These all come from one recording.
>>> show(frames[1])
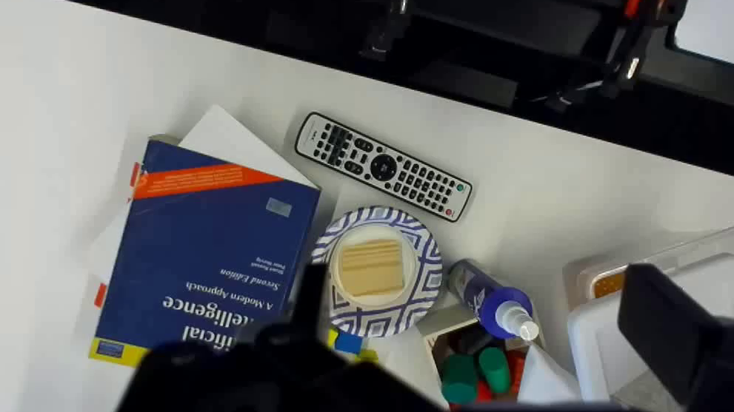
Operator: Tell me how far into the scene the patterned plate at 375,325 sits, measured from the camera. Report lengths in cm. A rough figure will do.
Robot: The patterned plate at 375,325 sits about 62cm away.
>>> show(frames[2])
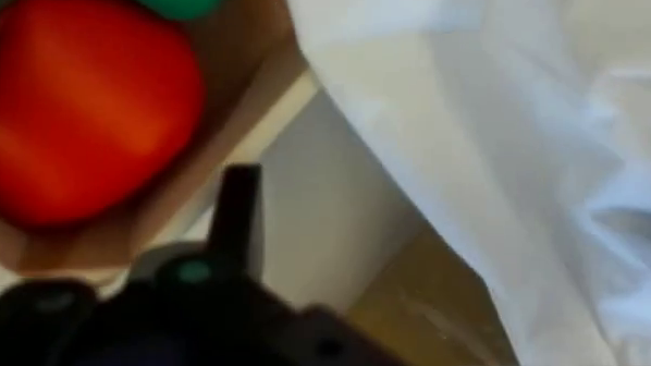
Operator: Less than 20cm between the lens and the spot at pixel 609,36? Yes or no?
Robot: yes
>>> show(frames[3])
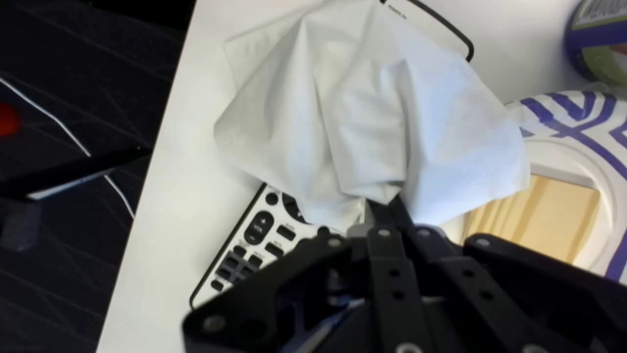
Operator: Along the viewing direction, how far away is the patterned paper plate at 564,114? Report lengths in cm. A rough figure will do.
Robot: The patterned paper plate at 564,114 sits about 17cm away.
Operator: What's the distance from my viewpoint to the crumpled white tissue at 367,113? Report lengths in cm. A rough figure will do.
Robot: About 15cm.
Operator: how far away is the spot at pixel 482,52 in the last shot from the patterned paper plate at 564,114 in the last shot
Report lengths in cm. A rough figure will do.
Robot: I'd say 5cm.
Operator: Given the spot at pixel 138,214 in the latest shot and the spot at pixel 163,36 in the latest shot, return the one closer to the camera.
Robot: Closer: the spot at pixel 138,214 in the latest shot
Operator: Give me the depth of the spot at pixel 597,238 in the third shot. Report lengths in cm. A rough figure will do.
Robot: About 20cm from the camera.
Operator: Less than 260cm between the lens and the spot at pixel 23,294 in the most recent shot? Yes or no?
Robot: yes
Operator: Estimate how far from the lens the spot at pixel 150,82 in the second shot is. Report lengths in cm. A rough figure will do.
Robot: Approximately 16cm.
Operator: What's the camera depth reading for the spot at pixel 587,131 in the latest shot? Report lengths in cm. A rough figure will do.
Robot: The camera is 18cm from the spot at pixel 587,131 in the latest shot.
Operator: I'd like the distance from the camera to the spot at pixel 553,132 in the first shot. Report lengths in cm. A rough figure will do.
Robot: That's 65cm.
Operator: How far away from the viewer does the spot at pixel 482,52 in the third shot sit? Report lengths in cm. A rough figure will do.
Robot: Looks like 18cm.
